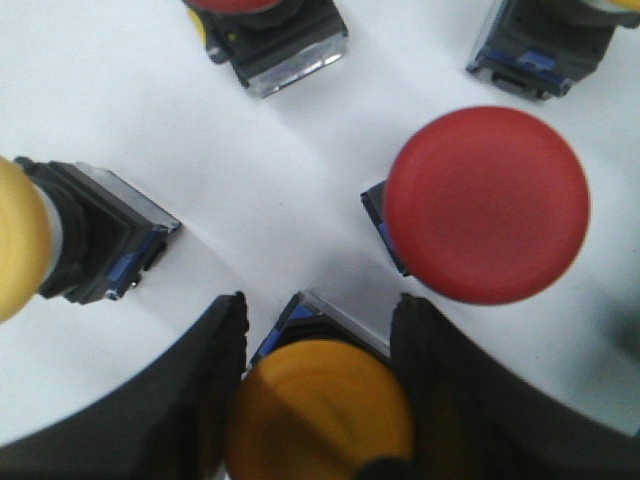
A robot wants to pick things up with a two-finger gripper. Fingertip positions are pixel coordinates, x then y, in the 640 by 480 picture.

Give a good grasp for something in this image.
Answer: [[439, 85], [468, 334]]

